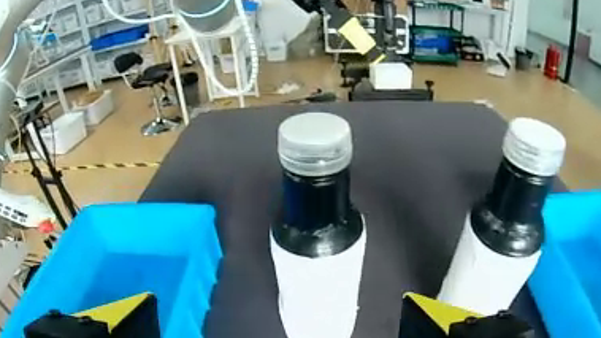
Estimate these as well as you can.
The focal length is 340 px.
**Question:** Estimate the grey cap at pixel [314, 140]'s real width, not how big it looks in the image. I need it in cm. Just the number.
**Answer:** 4

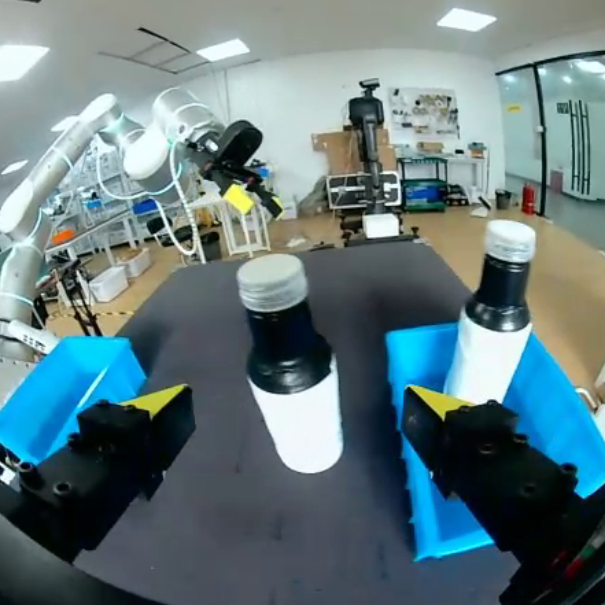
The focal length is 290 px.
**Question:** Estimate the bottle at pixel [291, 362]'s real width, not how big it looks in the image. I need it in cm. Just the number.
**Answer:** 6

